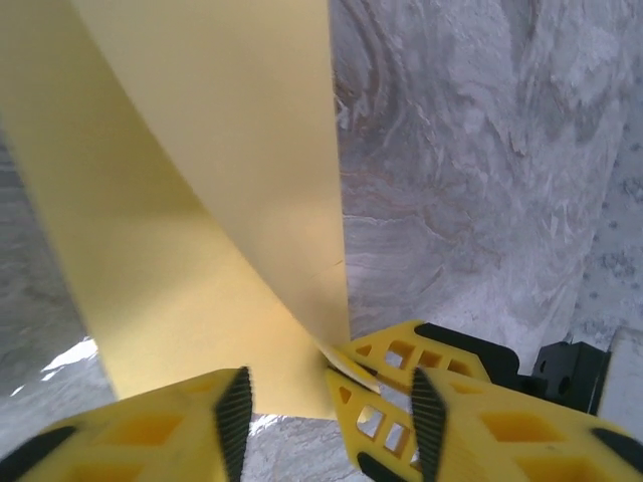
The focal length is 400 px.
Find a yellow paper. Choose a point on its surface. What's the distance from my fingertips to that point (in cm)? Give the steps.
Where the fingertips would meet: at (331, 389), depth: about 9.3 cm
Yellow paper: at (175, 306), depth: about 11.5 cm
Ahead = object depth - fingertip depth = 11.5 - 9.3 = 2.2 cm
Right of the fingertips: about -4.6 cm
Down from the fingertips: about -1.6 cm
Total distance = sqrt(ahead^2 + right^2 + down^2) = sqrt(2.2^2 + (-4.6)^2 + (-1.6)^2) = 5.3 cm
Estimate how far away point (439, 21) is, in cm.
17.3
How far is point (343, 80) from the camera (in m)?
0.141
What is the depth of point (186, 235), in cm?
11.2
